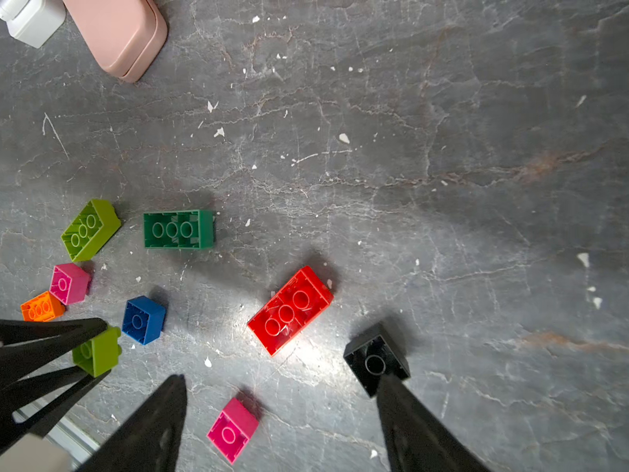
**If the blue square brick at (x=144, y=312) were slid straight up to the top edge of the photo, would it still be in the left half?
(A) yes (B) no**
(A) yes

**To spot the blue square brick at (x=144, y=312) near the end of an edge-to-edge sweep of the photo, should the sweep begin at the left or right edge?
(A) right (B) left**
(A) right

